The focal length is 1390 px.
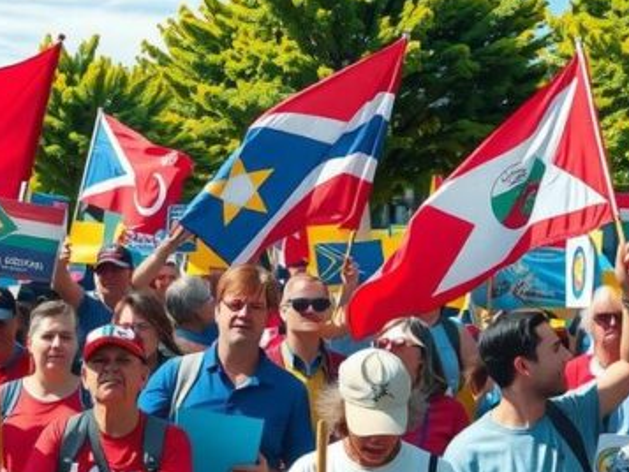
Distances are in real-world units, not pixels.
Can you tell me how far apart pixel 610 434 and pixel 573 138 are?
145 cm

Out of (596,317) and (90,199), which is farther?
(90,199)

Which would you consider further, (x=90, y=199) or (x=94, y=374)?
(x=90, y=199)

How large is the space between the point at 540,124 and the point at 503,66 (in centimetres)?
2756

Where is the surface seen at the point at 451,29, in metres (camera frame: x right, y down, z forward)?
(3.25, -4.94, 33.81)

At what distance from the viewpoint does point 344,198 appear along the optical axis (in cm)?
751

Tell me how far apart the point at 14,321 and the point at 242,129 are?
94.0 feet

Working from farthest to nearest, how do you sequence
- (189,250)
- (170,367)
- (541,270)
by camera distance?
(189,250) → (541,270) → (170,367)

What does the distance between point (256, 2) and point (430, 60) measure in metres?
5.21

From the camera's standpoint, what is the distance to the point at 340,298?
765cm

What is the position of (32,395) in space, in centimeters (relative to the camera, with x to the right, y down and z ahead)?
(-107, 61, 522)

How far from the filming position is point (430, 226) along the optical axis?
640 centimetres

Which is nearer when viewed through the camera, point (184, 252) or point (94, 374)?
point (94, 374)

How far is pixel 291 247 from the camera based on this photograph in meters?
12.3

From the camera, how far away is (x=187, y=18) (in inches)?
1465

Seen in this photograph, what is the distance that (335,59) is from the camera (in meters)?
33.7

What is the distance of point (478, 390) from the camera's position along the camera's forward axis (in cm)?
700

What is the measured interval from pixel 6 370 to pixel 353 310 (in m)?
1.56

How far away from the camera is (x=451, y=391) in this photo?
293 inches

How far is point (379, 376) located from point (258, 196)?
10.8 ft

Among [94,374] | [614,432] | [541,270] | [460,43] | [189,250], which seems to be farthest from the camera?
[460,43]

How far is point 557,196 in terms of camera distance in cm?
651

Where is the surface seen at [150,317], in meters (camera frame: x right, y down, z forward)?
(-0.77, 0.39, 6.51)
